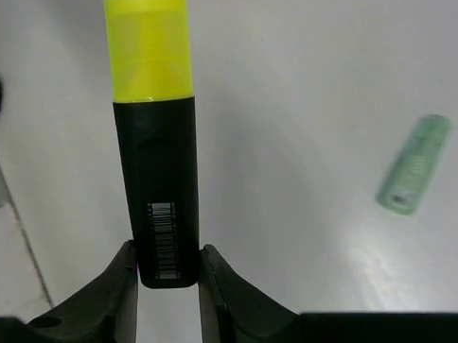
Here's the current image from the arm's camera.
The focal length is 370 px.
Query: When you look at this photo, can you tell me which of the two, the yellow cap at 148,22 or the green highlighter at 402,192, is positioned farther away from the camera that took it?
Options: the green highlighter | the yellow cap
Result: the green highlighter
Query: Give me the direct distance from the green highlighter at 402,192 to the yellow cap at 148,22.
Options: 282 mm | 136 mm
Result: 282 mm
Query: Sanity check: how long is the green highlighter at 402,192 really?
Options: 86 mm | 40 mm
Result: 86 mm
